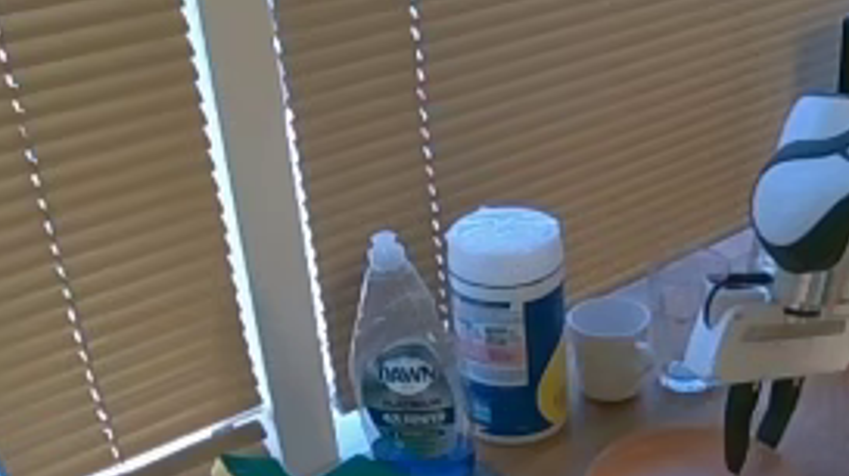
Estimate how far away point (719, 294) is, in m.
1.05
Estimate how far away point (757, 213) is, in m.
0.95
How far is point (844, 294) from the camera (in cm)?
109.7
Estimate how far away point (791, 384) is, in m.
1.15
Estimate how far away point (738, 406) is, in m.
1.12
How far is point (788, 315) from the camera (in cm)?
108.7
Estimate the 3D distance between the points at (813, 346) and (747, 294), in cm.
10.2
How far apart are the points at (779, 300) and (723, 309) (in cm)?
6.2
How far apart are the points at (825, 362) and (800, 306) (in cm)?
9.1
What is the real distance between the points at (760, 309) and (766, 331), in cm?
2.9
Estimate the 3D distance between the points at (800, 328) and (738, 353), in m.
0.08
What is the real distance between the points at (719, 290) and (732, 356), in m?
0.06
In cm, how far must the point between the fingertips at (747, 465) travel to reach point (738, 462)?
3.0
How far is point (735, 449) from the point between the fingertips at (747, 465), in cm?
4.0
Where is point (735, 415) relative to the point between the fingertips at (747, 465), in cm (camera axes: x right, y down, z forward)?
-1.6, -4.9, -4.4
